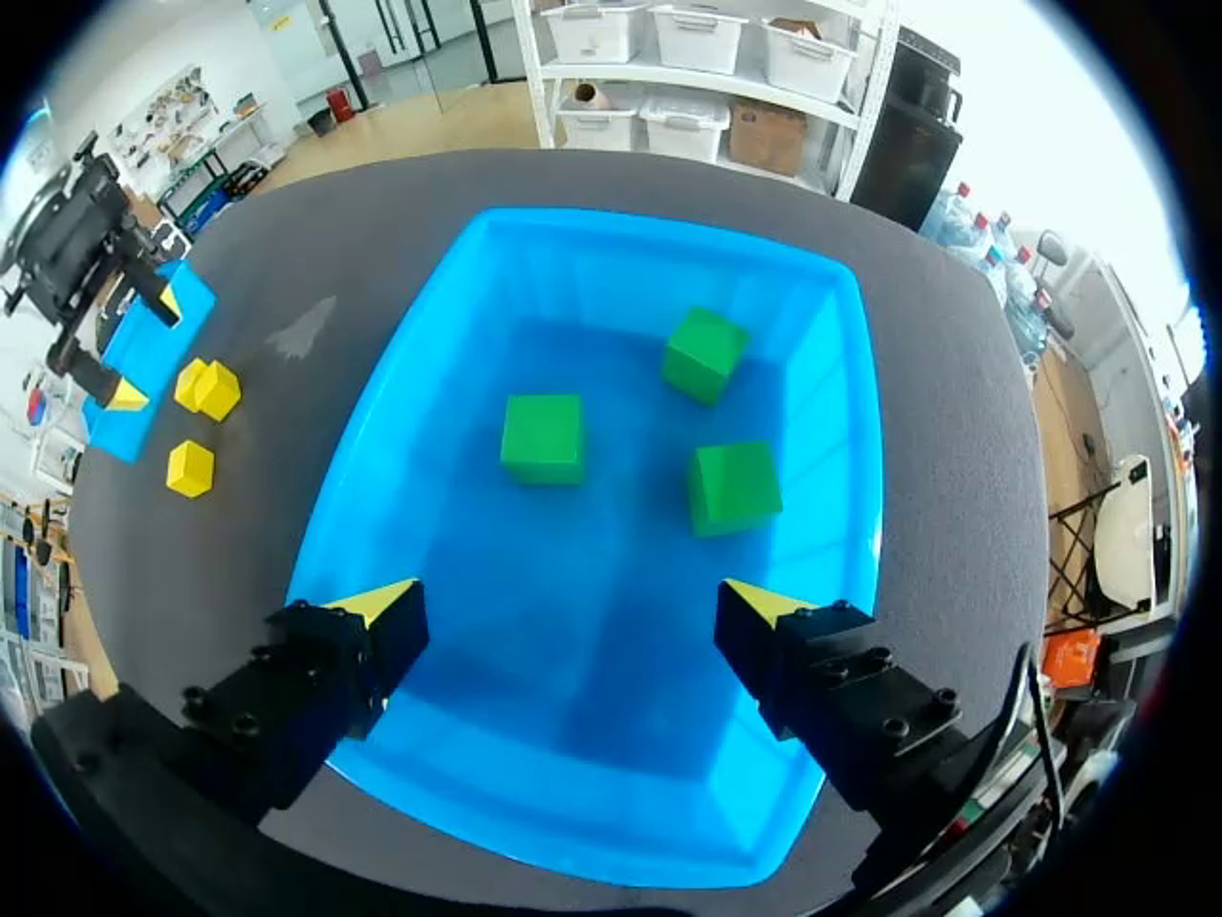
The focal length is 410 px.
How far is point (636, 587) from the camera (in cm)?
15.9
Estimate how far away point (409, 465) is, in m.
0.16
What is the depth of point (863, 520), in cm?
10.0
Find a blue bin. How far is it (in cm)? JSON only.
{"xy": [569, 726], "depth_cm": 13.8}
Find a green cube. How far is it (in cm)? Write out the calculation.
Location: (545, 430)
Endpoints: (503, 440), (583, 440)
Apparent span = 583 - 503 = 80 px
Actual span: about 3.1 cm
Distance from the camera = focal length * actual span / apparent span = 410 * 3.1 / 80 = 15.9 cm
